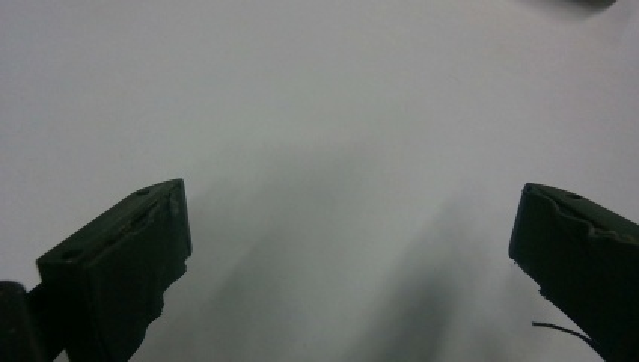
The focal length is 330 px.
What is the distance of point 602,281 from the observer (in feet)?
0.206

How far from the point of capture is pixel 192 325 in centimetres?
10.5

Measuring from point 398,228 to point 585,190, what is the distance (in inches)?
3.27

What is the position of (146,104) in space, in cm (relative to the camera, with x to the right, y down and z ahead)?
(-8.0, -3.5, 15.0)

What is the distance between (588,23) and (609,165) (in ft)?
0.354

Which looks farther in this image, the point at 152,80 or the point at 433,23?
the point at 433,23

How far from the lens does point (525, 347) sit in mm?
106

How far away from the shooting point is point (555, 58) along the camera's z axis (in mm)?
178

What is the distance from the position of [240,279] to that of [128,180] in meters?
0.062

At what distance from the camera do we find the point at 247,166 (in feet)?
0.444

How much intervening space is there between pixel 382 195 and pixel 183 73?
0.113 meters

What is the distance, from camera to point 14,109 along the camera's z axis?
5.69 inches

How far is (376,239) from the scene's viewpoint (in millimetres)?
122

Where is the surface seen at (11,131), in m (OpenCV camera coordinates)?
(-0.131, -0.021, 0.139)

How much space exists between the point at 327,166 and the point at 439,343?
7.5 cm

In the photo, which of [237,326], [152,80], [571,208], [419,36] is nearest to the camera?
[571,208]

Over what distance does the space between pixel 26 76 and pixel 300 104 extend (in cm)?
13.2

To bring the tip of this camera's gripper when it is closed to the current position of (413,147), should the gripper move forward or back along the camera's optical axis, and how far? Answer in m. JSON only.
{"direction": "forward", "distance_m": 0.030}

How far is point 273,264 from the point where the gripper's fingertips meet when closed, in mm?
34

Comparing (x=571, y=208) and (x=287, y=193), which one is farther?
(x=287, y=193)

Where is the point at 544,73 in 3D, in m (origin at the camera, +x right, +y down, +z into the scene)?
(0.119, -0.057, 0.172)

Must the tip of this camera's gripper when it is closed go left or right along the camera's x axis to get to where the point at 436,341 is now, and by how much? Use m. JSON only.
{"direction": "right", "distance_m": 0.028}

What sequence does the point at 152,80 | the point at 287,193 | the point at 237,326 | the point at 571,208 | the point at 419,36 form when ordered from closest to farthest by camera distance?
the point at 571,208, the point at 237,326, the point at 287,193, the point at 152,80, the point at 419,36

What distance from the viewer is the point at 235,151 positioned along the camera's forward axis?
13.9cm

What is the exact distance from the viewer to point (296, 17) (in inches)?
7.31

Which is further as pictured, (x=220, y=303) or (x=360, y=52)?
(x=360, y=52)

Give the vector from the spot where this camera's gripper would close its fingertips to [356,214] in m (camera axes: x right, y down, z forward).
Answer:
(0.005, 0.006, 0.013)
